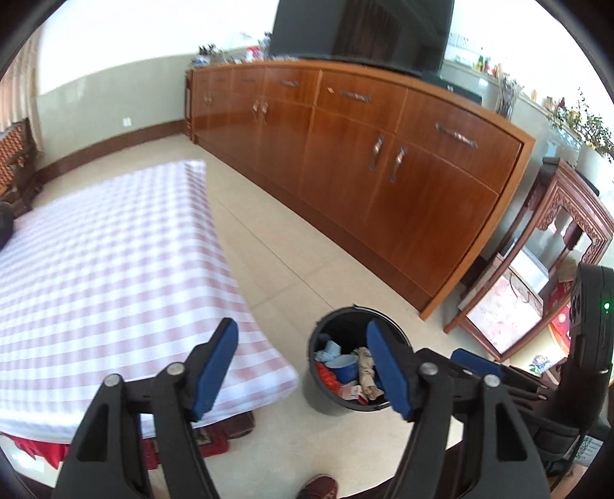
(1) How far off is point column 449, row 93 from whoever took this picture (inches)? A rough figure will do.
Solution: 17 inches
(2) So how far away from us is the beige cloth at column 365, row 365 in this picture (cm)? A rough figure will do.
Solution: 52 centimeters
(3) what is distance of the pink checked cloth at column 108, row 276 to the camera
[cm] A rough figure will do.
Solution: 23 centimeters
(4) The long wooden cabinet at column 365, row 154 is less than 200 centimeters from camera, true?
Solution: Yep
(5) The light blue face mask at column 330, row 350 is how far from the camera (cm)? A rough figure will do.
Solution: 57 centimeters
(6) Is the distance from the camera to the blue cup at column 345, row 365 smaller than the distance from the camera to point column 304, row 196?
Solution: Yep
